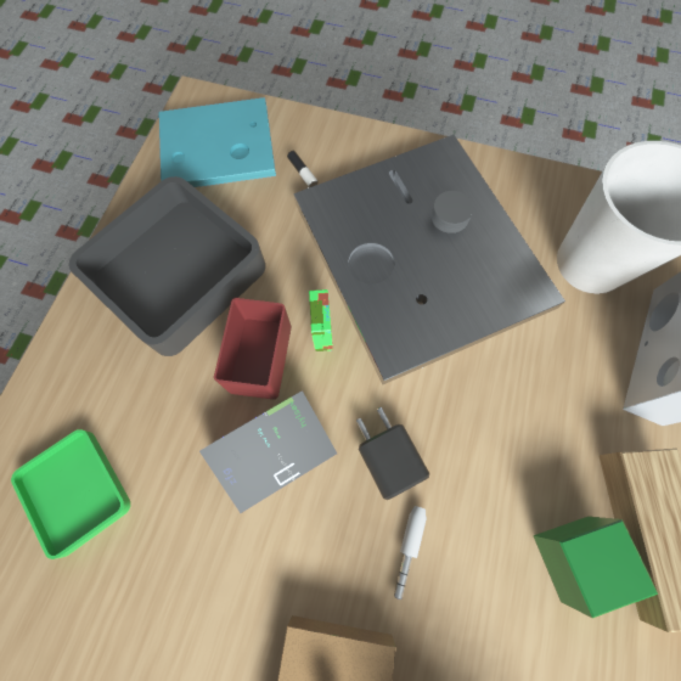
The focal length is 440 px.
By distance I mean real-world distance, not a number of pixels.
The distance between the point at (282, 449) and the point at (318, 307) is 11.5 cm.
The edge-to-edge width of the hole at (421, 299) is 1.0 cm.
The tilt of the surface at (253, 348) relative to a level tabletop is 0 deg.
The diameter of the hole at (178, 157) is 1.4 cm.
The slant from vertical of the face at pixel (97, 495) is 90 deg.
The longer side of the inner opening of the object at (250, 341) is 6.7 cm.
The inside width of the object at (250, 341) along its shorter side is 4.1 cm.
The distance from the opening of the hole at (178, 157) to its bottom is 0.3 cm.
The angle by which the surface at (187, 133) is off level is 0 deg.
